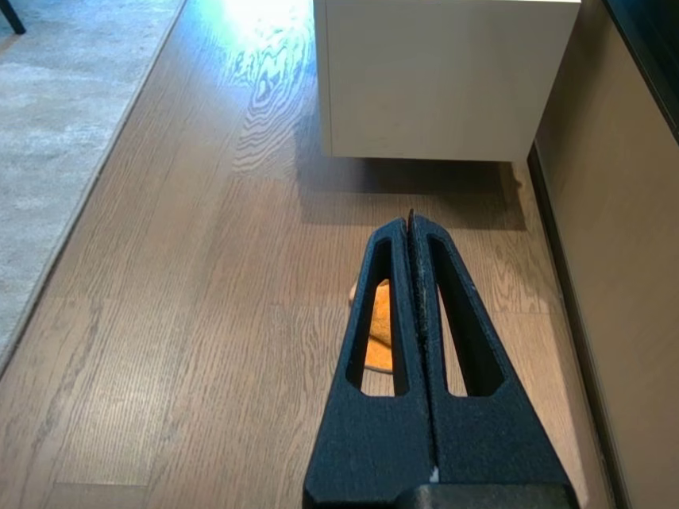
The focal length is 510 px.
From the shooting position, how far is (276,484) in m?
0.70

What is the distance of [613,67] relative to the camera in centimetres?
71.2

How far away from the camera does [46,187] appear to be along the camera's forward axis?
1.05 meters

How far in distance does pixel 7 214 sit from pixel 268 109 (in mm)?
576

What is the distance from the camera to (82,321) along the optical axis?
2.832ft

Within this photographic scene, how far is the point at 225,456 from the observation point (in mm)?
722

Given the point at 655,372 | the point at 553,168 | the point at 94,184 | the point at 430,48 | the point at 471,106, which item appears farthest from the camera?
the point at 94,184

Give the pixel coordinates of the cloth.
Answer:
(379,329)

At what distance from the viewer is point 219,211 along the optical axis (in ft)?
3.32

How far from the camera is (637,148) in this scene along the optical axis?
645 mm

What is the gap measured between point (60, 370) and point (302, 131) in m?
0.68

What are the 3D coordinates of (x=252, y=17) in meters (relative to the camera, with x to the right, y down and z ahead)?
(-0.254, -0.684, 1.474)

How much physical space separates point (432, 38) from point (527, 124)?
0.24 m

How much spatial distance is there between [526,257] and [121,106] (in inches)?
38.14

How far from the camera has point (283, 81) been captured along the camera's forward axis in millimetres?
1279

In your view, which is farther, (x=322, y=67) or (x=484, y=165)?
(x=484, y=165)

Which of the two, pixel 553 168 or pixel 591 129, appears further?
pixel 553 168

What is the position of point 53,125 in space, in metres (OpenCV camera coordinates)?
(-0.646, -0.291, 1.169)
